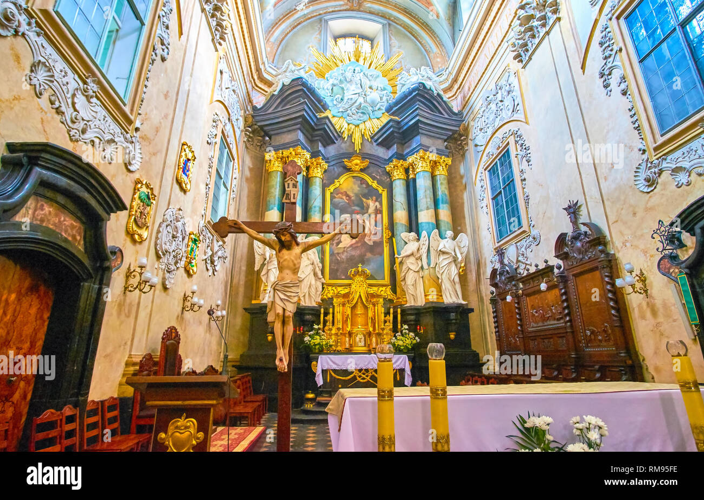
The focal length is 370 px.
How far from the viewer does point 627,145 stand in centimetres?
502

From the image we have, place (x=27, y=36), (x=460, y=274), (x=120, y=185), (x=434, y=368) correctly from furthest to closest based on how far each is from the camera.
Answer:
(x=460, y=274)
(x=120, y=185)
(x=27, y=36)
(x=434, y=368)

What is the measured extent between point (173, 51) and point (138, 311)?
3.87 m

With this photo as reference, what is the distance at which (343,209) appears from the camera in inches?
416

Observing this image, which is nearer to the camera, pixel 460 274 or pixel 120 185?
pixel 120 185

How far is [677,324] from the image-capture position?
166 inches

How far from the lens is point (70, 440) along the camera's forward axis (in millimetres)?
3136

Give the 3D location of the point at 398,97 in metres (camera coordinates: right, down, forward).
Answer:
(1.40, -4.60, 11.07)

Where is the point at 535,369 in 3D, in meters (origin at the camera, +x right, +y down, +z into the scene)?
(3.24, 2.10, 6.46)

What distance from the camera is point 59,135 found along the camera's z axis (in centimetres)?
339

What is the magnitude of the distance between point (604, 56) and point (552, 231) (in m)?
2.79

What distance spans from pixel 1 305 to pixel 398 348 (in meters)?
6.67

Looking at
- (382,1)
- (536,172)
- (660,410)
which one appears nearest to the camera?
(660,410)

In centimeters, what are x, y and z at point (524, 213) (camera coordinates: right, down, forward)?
(353, -74, 752)

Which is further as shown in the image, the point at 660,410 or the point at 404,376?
the point at 404,376

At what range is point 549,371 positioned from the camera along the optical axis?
6023 mm

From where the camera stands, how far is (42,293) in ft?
11.4

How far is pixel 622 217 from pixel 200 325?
696cm

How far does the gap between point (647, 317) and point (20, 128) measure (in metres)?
6.88

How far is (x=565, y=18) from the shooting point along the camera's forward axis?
6491 mm

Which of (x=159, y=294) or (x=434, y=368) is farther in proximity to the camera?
(x=159, y=294)

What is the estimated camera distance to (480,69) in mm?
9816

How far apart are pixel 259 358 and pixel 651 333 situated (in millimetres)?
6839
